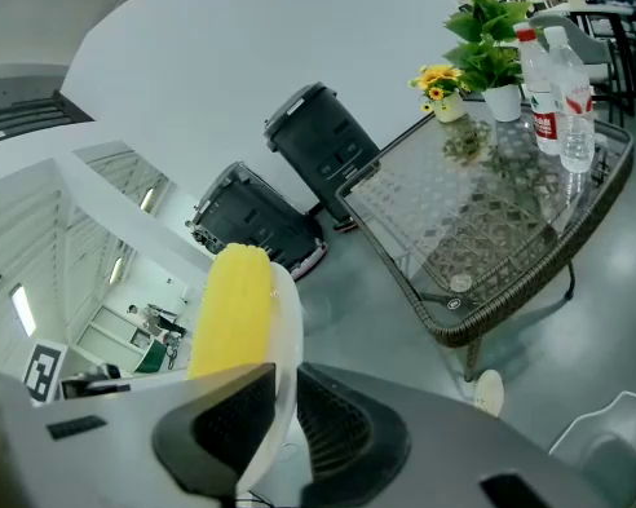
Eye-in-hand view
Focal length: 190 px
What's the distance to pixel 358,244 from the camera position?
151.2 centimeters.
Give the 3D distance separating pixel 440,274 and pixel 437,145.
My estimate is 44.3 centimeters.
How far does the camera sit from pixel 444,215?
Around 37.1 centimeters.
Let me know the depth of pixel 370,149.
I'd say 134.9 centimeters.
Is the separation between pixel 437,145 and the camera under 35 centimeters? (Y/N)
N.
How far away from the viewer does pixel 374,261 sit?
I'd estimate 130.4 centimeters.
